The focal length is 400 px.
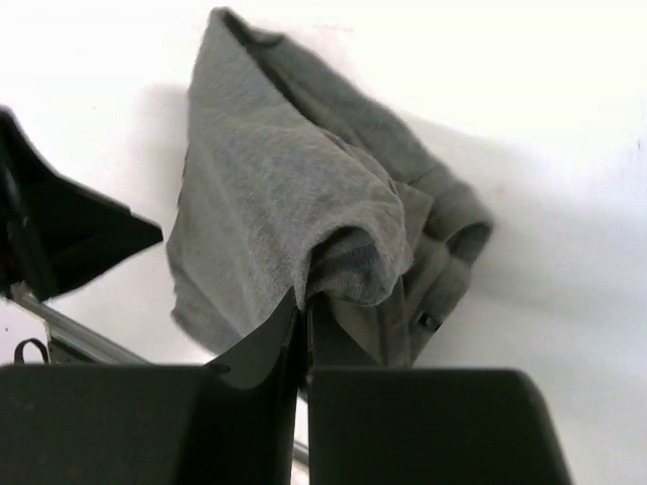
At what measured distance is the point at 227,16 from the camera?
0.278 metres

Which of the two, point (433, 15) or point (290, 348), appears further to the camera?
point (433, 15)

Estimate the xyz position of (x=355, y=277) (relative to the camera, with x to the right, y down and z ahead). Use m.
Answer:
(0.011, 0.010, 0.137)

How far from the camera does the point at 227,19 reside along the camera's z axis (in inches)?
10.91

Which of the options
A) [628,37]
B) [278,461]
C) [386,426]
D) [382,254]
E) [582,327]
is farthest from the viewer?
[582,327]

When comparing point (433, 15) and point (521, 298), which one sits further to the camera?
point (521, 298)

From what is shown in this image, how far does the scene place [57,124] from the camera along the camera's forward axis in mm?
436

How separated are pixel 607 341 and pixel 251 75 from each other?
28.3 cm

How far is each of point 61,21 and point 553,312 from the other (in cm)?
50.4

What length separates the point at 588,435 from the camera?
0.276 m

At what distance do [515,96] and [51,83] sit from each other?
45.5 cm

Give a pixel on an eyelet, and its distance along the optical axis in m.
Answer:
(430, 321), 0.264 m

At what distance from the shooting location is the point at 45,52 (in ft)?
1.336

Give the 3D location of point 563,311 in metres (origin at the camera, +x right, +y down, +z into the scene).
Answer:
(0.158, 0.042, 0.258)

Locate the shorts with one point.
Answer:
(274, 182)

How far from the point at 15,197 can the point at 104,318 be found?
1.217 ft

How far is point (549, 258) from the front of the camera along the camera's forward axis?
0.829ft

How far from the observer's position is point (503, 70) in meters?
0.232

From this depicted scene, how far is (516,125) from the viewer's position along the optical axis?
23.9 cm
